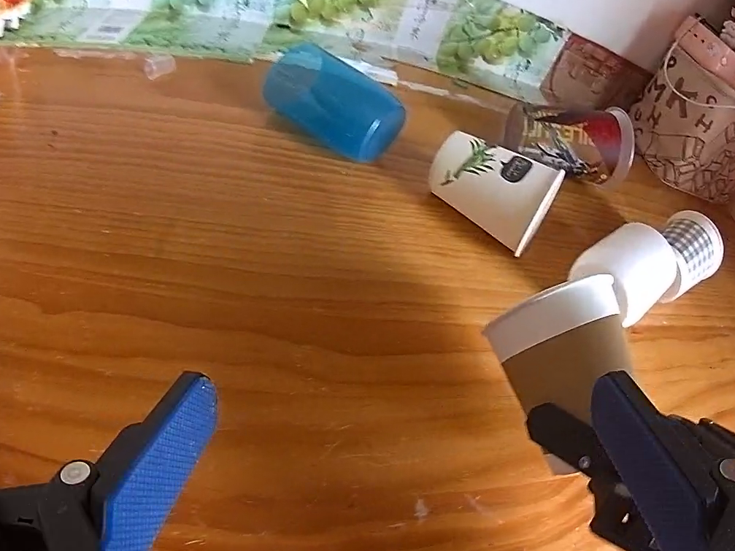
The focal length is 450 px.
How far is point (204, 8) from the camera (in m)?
0.442
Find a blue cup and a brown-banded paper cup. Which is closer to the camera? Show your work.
Blue cup: at (311, 86), depth: about 31.5 cm
Brown-banded paper cup: at (563, 336), depth: about 18.2 cm
Depths: 18.2 < 31.5
Closer: brown-banded paper cup
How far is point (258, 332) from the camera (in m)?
0.230
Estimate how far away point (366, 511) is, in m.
0.185
